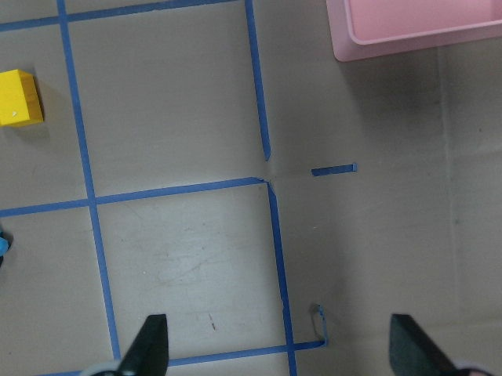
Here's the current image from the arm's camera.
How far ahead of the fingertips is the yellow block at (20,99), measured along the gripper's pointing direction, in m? 0.298
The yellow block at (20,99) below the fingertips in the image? no
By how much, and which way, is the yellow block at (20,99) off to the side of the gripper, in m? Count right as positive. -0.299
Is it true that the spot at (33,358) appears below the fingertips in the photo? yes
